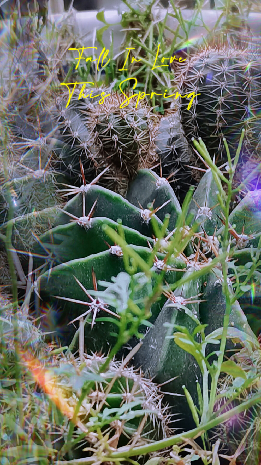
From the camera's viewpoint, the closer of the green cactus rib @ 170,353 and the green plant stem @ 228,305 is the green plant stem.
The barrel cactus @ 108,260 is approximately 9.8 cm in width.
From the image, the width of the green cactus rib @ 170,353 is estimated at 2.4 cm.
A grasp on the small green leaf @ 191,405 requires a jaw opening of about 0.2 cm.
Of the small green leaf @ 191,405 and the barrel cactus @ 108,260, the one in front from the camera's view is the small green leaf.
The estimate for the length of the small green leaf @ 191,405 is 1.6 cm.
